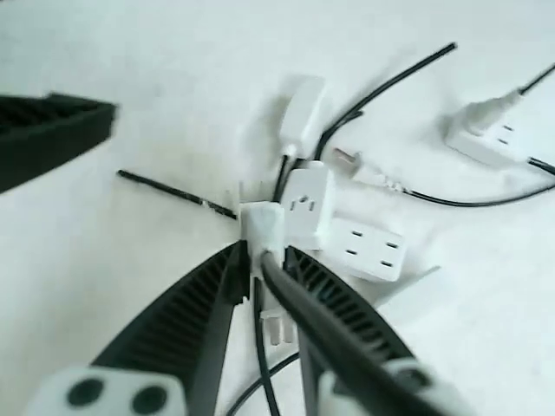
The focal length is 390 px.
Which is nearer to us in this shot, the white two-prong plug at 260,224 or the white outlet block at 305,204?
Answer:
The white two-prong plug
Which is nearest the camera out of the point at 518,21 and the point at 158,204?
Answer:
The point at 158,204
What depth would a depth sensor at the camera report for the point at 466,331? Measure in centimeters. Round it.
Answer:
About 24 centimetres
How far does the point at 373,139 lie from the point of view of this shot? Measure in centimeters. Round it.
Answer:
About 29 centimetres
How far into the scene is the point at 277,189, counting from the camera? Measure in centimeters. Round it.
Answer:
About 25 centimetres
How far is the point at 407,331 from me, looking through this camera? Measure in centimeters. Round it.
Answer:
About 24 centimetres
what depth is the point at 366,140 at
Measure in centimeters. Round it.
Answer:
About 28 centimetres
